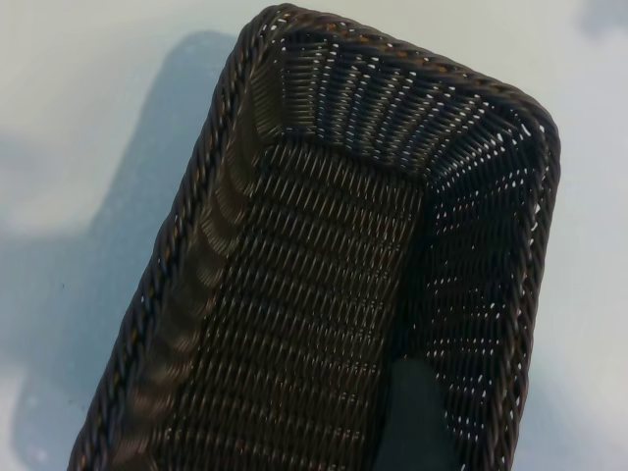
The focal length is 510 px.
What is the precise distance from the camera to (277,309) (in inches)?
9.42

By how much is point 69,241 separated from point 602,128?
0.307 metres

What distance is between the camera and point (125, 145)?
251 millimetres

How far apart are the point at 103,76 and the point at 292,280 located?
0.142 metres

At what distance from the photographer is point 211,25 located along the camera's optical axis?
0.921ft

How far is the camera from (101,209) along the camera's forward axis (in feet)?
0.786

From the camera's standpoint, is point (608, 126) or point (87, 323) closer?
point (87, 323)

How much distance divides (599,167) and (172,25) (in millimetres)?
259

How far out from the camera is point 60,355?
218 mm

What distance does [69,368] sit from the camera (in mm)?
217

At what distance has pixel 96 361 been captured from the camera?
22.1 cm

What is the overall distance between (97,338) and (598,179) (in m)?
0.283

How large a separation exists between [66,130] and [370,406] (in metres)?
0.196

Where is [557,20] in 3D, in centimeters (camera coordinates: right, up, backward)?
(15.5, 13.3, -33.4)

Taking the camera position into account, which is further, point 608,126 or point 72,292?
point 608,126

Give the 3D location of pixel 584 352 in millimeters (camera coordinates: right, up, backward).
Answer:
(138, -68, -268)

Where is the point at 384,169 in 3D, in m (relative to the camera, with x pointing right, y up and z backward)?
(0.034, 0.029, -0.271)

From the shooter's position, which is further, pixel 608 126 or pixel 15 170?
pixel 608 126

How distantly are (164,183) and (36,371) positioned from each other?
3.88 inches

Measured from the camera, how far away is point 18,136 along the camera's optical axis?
9.55 inches

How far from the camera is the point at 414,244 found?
262 mm
